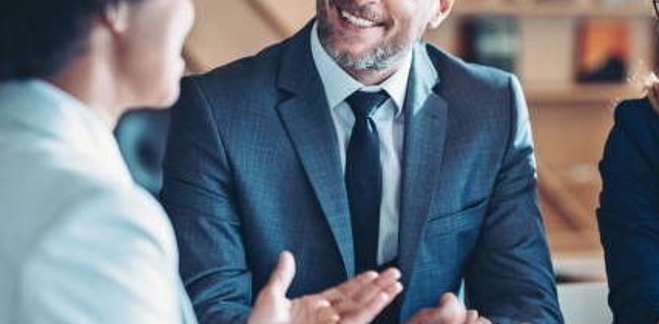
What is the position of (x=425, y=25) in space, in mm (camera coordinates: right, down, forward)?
(175, -250, 2200)

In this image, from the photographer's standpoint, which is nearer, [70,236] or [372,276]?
[70,236]

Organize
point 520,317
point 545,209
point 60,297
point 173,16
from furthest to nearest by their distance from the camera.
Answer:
point 545,209 → point 520,317 → point 173,16 → point 60,297

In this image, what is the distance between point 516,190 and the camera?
2.14m

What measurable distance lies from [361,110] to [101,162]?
100 centimetres

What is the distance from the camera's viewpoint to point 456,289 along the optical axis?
2.15 meters

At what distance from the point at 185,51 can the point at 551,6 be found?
164 centimetres

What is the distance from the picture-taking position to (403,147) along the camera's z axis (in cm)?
209

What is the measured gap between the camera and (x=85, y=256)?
41.0 inches

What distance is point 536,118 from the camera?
5.21m

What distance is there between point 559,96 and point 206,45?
1625 millimetres

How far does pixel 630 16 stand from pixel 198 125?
3569 mm

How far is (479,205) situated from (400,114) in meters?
0.21

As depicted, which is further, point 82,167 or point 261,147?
point 261,147

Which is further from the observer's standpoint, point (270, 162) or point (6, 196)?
point (270, 162)

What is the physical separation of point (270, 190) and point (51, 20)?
90cm

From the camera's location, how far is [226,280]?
1.93 meters

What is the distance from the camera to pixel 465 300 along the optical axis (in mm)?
2222

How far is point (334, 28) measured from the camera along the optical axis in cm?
208

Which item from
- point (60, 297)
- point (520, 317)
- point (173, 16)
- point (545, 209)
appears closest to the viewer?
point (60, 297)

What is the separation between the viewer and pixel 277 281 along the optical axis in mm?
1327

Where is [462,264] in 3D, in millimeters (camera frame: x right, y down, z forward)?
(235, 182, 2131)

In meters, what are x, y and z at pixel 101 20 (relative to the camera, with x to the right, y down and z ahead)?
(-0.22, -0.14, 1.17)
